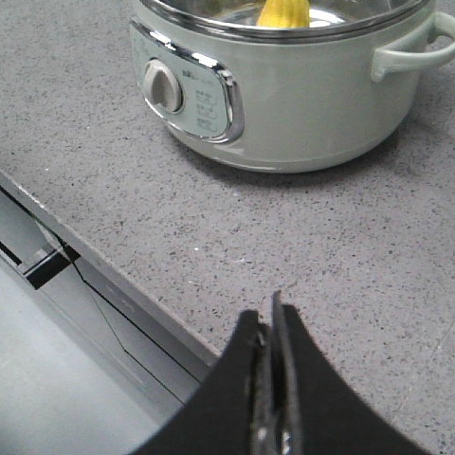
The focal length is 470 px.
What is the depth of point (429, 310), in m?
0.322
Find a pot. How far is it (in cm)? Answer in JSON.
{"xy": [260, 99], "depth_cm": 32.1}
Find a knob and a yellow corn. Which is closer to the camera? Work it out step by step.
Knob: at (161, 84), depth: about 34.2 cm
Yellow corn: at (285, 18), depth: about 39.7 cm
Compare the depths: 34.2 < 39.7
Answer: knob
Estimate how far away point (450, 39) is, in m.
0.331
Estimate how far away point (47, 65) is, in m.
0.513
